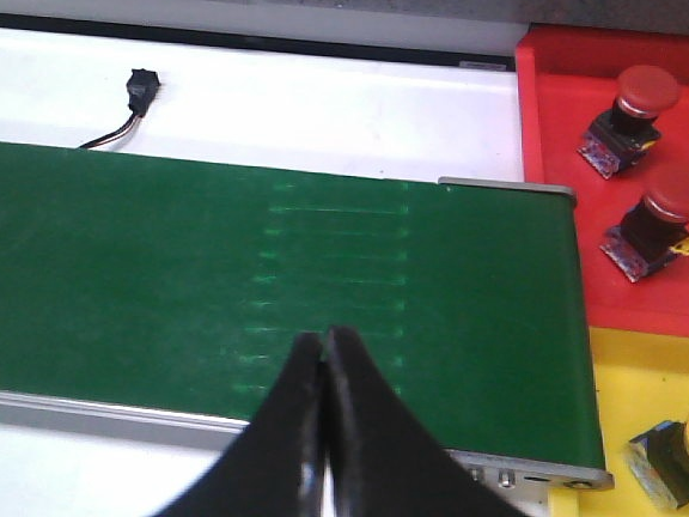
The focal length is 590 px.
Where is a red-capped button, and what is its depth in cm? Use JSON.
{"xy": [650, 89], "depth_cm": 36.6}
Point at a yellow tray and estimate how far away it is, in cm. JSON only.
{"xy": [650, 376], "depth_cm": 34.5}
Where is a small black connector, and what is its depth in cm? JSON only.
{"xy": [141, 85], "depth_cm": 47.0}
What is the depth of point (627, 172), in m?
0.42
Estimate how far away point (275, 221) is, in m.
0.33
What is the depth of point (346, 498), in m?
0.07
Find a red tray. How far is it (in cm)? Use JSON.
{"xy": [569, 67], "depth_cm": 47.0}
